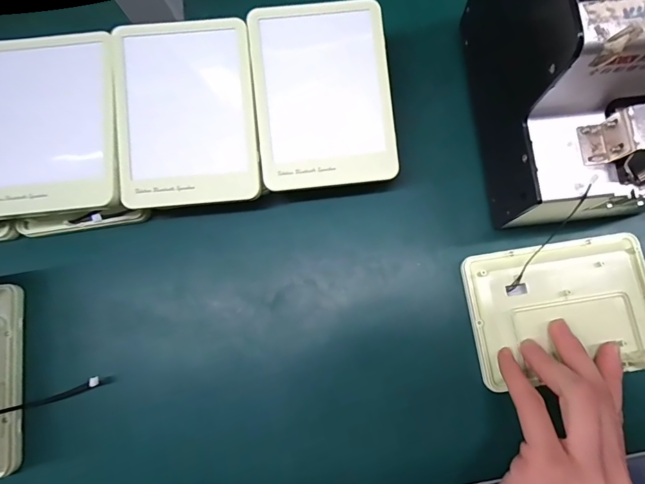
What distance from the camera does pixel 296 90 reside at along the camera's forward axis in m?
0.294

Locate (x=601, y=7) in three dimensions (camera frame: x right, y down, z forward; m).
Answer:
(0.128, -0.108, 0.167)

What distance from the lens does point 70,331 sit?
31.1 centimetres

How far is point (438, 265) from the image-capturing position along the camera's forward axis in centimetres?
29.6

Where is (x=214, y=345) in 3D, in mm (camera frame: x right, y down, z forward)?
(-80, 77, 300)

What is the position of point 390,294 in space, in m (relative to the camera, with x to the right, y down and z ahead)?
(0.054, 0.041, 0.301)

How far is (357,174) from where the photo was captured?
283 mm

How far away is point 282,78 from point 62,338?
25.4 centimetres

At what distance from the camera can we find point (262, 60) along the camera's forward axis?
0.291 meters

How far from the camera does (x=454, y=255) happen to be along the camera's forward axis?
0.970 feet

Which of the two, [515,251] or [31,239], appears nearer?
[515,251]

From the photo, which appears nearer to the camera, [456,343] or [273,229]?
[456,343]

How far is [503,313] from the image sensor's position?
0.889 ft

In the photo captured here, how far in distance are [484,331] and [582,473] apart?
10.1 centimetres

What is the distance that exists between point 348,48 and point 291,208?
129 mm

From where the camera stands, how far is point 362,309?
0.991ft

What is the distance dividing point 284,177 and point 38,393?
23.9 cm

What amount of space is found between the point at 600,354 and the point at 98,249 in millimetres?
381

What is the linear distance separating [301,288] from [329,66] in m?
0.170

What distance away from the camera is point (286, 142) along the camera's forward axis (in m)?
0.289

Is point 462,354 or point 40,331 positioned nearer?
point 462,354
